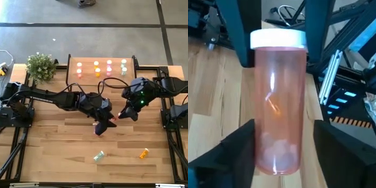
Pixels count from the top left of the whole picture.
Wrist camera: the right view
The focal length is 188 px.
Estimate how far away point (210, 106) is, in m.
0.366
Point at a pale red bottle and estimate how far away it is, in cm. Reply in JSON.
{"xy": [280, 94], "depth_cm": 9.3}
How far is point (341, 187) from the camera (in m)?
0.076
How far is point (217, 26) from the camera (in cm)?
45.7
